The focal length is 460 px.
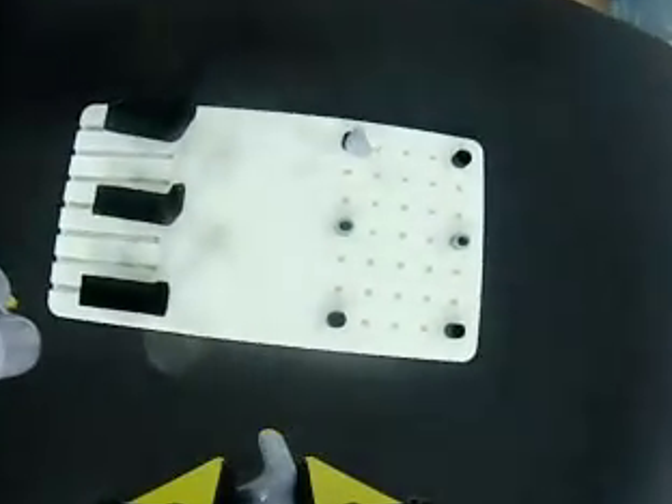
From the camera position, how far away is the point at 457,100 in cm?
33.0

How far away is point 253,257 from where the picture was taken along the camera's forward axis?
0.291 metres

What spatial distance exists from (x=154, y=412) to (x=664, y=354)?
1.387ft

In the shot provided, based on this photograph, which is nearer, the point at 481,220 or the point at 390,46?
the point at 481,220

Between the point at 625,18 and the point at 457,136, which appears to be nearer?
the point at 457,136

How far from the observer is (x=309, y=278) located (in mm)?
293

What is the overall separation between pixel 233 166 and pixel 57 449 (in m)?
0.241

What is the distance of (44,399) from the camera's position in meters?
0.266

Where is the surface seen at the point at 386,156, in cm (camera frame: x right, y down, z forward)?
(3.6, -6.7, 31.1)

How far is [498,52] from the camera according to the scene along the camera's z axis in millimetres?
343

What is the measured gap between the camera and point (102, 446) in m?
0.267

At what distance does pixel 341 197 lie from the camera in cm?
30.3

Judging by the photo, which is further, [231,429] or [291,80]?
[291,80]

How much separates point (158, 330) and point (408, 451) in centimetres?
18.8

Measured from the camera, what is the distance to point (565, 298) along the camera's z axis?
0.316 meters

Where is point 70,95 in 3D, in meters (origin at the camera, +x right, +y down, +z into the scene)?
(-0.204, -0.130, 0.302)

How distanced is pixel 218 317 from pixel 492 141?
0.237m

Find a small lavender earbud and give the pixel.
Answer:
(261, 483)
